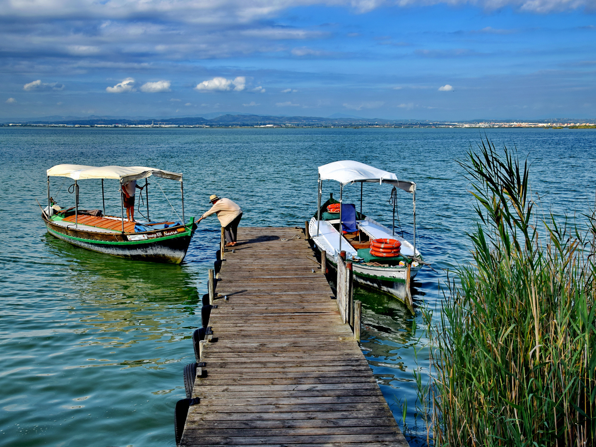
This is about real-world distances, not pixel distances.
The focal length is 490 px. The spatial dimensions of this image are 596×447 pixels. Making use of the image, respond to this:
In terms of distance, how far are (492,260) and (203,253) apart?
47.2 ft

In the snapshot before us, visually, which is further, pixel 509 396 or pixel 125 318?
pixel 125 318

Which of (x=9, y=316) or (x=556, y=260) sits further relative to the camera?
(x=9, y=316)

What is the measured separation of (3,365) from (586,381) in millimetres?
10147

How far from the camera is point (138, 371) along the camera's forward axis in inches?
381

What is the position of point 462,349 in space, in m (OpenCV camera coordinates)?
(1.82, 1.40, 5.51)

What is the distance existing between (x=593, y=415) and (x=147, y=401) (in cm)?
689

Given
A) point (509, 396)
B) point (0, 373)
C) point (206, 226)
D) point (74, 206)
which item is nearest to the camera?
point (509, 396)

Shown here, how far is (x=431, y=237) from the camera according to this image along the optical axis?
2058 centimetres

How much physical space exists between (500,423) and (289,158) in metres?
62.2

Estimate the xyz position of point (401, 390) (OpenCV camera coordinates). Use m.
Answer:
(1.91, 3.07, 9.11)

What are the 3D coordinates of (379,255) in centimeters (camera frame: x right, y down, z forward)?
(220, 86, 1338)

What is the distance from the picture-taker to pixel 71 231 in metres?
18.7

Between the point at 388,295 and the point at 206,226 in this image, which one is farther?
the point at 206,226

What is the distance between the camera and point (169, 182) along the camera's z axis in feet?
134

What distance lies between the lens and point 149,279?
1593cm

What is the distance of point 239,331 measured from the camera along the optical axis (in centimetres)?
910

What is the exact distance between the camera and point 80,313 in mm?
12713

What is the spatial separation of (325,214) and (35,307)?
10.3m

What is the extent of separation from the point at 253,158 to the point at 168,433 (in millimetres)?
59121

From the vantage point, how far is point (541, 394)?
4572 mm

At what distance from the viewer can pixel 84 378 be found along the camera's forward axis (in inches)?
367

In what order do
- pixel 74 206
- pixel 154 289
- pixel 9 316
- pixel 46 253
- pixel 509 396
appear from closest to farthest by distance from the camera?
pixel 509 396, pixel 9 316, pixel 154 289, pixel 46 253, pixel 74 206
